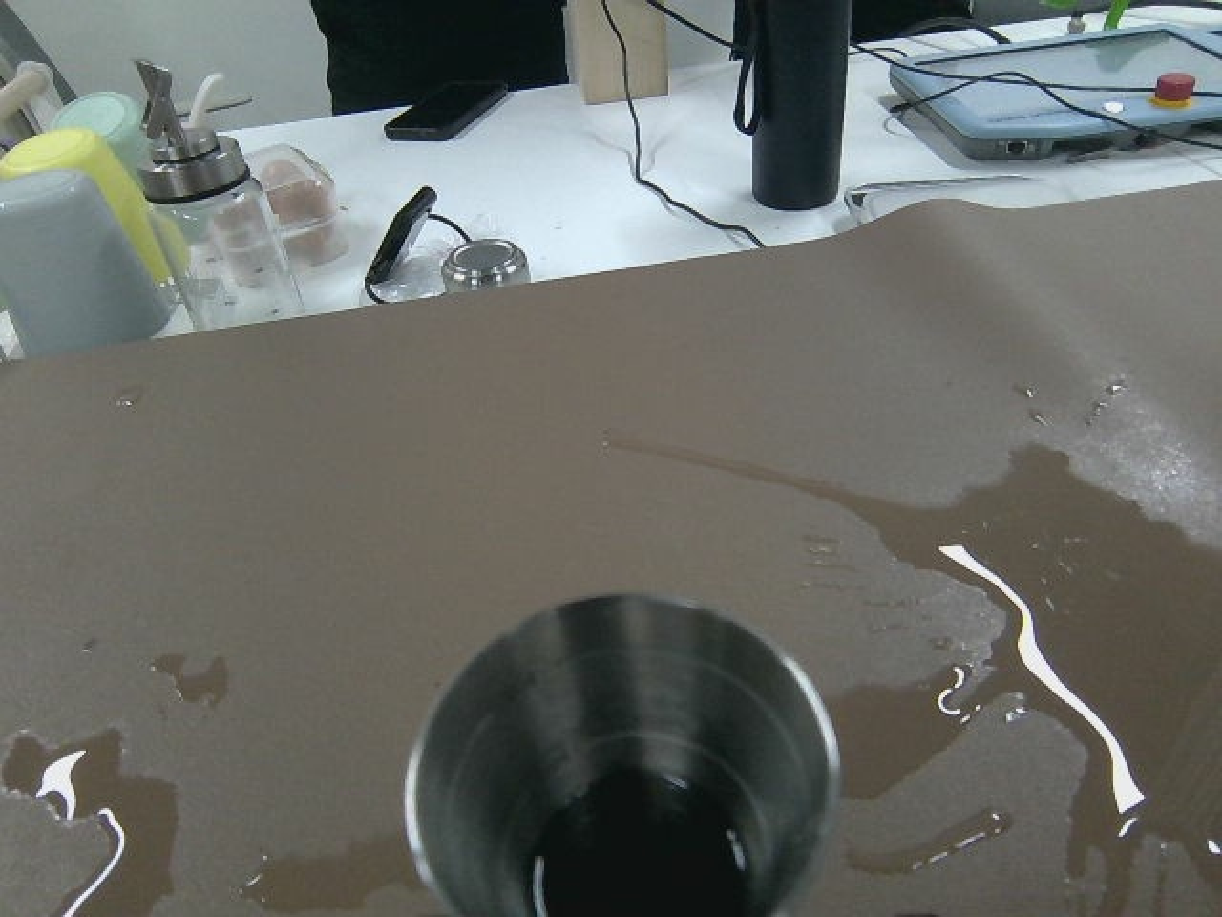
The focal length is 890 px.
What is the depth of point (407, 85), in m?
1.23
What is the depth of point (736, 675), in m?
0.11
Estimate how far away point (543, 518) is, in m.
0.30
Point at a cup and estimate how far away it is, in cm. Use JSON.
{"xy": [627, 765], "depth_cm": 13.0}
